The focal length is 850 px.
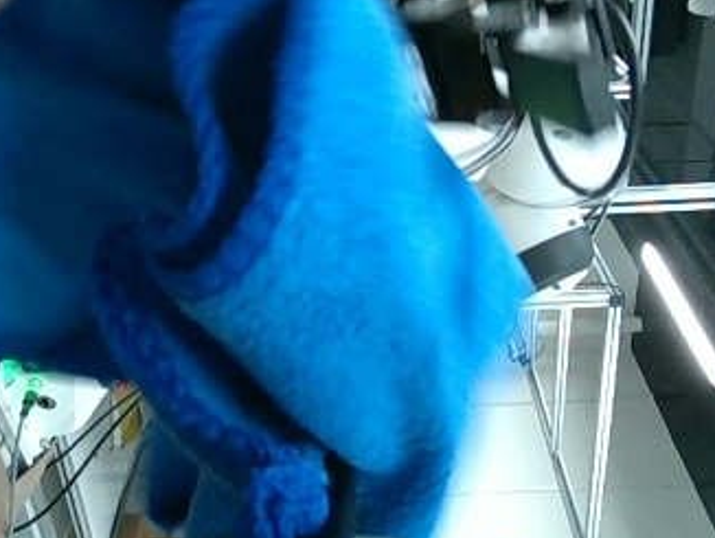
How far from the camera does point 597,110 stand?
0.373 meters

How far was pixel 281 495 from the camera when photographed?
12.6 cm

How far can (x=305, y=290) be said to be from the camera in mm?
125

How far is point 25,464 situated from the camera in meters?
1.054

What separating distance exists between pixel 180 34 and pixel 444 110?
11.43 inches

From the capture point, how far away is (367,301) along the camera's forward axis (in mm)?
130

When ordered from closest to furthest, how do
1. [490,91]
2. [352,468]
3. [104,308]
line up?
[104,308]
[352,468]
[490,91]

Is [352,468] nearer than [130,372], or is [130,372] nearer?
[130,372]

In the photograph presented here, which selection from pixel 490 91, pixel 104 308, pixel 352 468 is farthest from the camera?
pixel 490 91

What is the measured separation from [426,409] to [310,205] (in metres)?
0.041

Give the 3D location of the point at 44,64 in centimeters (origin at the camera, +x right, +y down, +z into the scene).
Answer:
(-5.2, -3.4, 13.9)

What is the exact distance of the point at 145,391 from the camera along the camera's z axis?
12.4 cm

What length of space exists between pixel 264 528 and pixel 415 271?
0.044 m

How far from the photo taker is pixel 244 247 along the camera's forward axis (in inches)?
4.67

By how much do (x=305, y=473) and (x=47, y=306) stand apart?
49mm

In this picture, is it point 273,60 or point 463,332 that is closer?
point 273,60

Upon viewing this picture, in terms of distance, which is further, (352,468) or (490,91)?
(490,91)

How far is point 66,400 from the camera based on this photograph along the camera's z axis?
1028 millimetres

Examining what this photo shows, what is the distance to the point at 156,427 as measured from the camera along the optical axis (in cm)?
15.5

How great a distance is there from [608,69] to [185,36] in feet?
0.969

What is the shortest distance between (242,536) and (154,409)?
22 millimetres

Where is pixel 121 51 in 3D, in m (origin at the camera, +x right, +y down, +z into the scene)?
(-0.039, -0.036, 0.137)

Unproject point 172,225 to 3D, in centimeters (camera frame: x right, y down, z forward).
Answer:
(-2.6, -0.6, 11.9)
